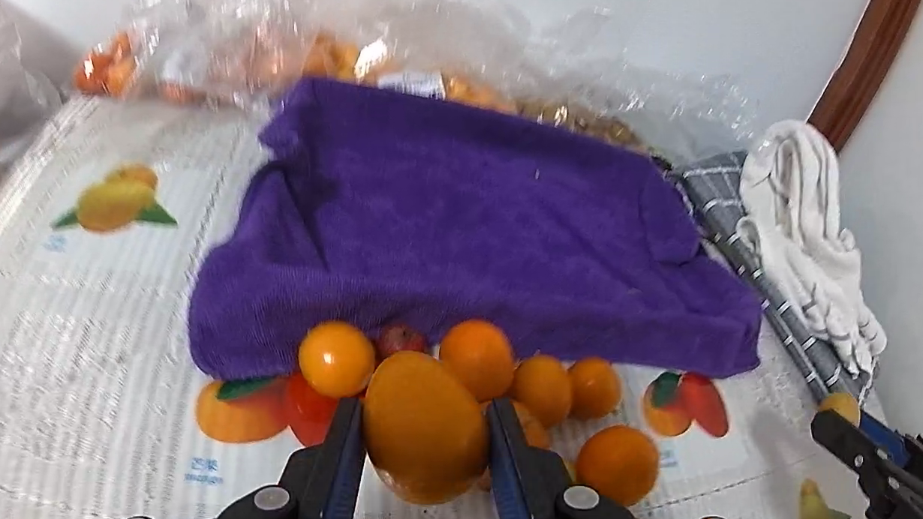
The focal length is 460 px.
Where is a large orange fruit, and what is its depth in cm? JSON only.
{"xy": [424, 434], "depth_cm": 10.4}
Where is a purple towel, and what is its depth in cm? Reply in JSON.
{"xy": [470, 224], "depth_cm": 30.5}
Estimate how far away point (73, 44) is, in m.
0.363
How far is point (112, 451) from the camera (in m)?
0.159
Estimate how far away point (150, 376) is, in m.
0.187
